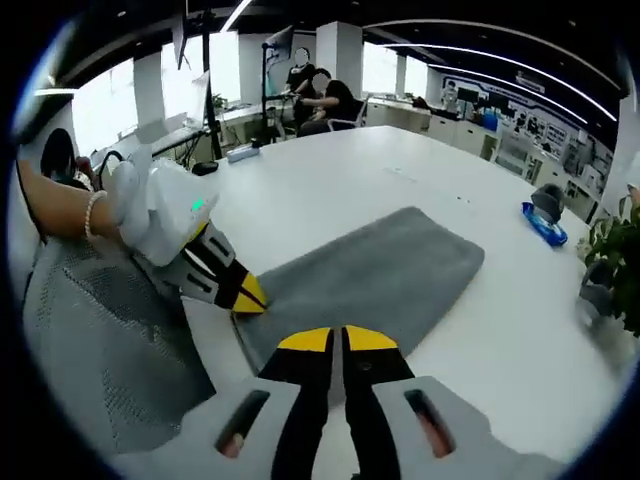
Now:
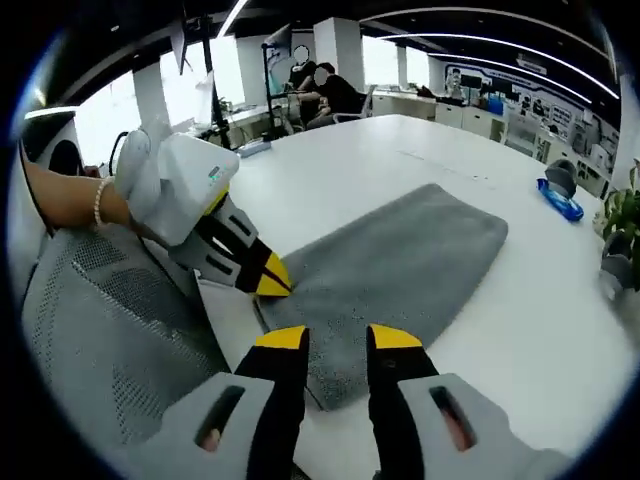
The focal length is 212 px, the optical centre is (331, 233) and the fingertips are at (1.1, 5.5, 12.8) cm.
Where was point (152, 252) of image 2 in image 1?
[137, 260]
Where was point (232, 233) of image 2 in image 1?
[212, 253]
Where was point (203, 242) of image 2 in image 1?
[185, 262]
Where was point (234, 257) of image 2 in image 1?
[213, 276]
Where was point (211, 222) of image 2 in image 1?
[193, 244]
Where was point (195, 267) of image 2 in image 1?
[177, 284]
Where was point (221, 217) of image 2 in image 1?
[202, 239]
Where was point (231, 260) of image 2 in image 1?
[210, 279]
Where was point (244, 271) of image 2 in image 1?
[222, 289]
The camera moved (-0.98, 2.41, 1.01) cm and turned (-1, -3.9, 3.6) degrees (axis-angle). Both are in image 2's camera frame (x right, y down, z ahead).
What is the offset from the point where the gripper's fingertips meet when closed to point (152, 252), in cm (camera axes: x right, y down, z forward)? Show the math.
Match in image 1: (137, 260)
Lens distortion: too large to triangulate
Depth by eye: about 20.4 cm
Right of the camera: about -23.4 cm
Down from the camera: about 2.5 cm
From the fingertips = (right, down, depth) - fingertips = (-23.4, 2.5, 20.4) - (1.1, 5.5, 12.8) = (-24.5, -3.0, 7.6) cm
Is that point where the fingertips would close? no
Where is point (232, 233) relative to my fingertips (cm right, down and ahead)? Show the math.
Match in image 1: (212, 253)
Lens distortion: too large to triangulate
Depth by eye: about 18.3 cm
Right of the camera: about -9.2 cm
Down from the camera: about 0.0 cm
From the fingertips = (right, down, depth) - fingertips = (-9.2, 0.0, 18.3) - (1.1, 5.5, 12.8) = (-10.3, -5.5, 5.5) cm
Is that point where the fingertips would close? no
